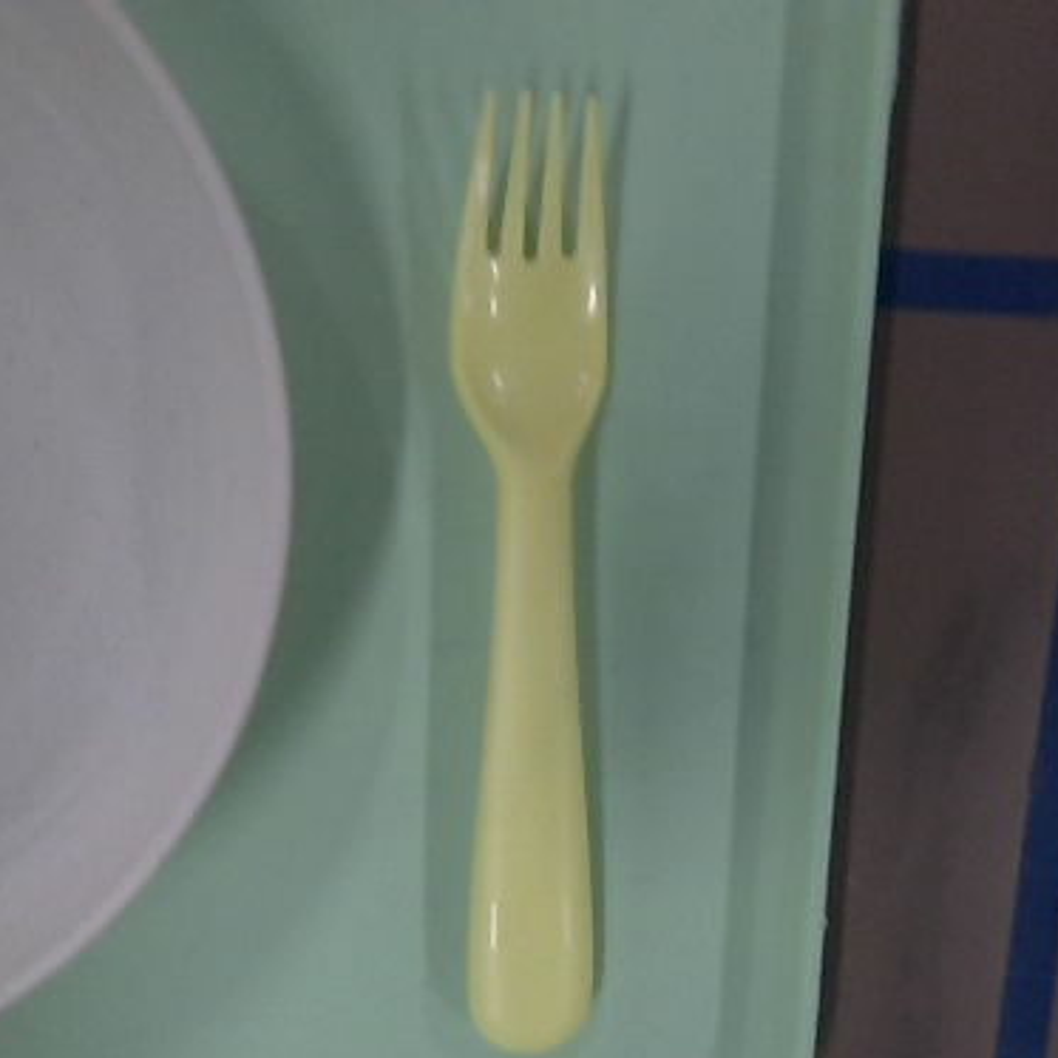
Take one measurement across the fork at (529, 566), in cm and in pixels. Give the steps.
Actual span ~ 16.1 cm
Edges: (529, 95), (529, 1053)
Span in the image = 1053 - 95 = 958 px
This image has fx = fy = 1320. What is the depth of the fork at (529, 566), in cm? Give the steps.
Distance = focal length * actual span / span in the image = 1320 * 16.1 / 958 = 22.2 cm
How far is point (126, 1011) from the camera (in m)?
0.229
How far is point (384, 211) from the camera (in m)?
0.210
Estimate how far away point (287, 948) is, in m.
0.230
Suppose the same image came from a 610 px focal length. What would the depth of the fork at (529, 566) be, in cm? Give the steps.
Distance = focal length * actual span / span in the image = 610 * 16.1 / 958 = 10.3 cm
